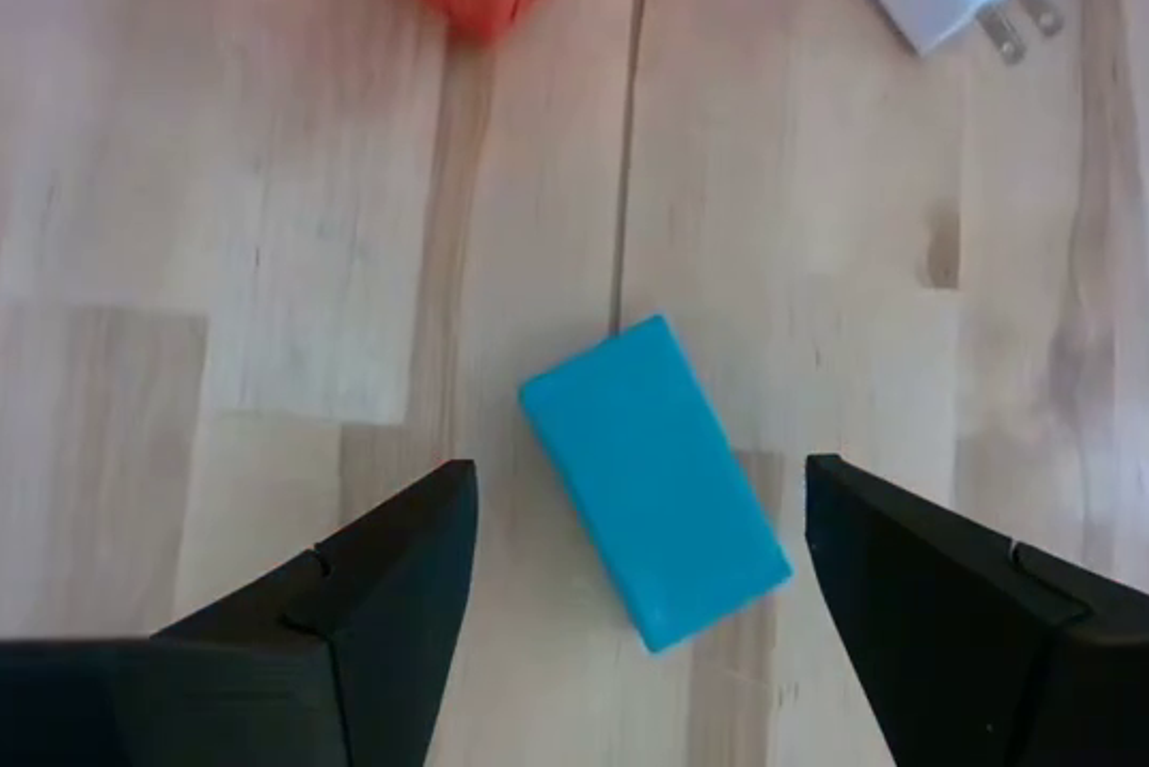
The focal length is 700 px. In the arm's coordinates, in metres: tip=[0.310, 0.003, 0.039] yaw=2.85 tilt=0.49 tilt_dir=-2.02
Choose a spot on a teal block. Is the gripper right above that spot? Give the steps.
Teal block: pixel (654, 479)
Where the gripper would land: (629, 486)
Offset right in the image ≈ 0.005 m
Offset up in the image ≈ 0.001 m
Image right, in the arm's axes = (cos(yaw), sin(yaw)) = (cos(2.85), sin(2.85)) = (-0.958, 0.287)
Image up, in the arm's axes = (-sin(yaw), cos(yaw)) = (-0.287, -0.958)
Move = offset right × image right + offset up × image up = 0.005 × (-0.958, 0.287) + 0.001 × (-0.287, -0.958) = (-0.005, 0.000) m
Target = tip + move = (0.310, 0.003) + (-0.005, 0.000) = (0.305, 0.003) m
Distance to move = √((-0.005)² + 0.000²) = 0.005 m
Lined up (within 0.02 m)? 0.005 < 0.02, so yes
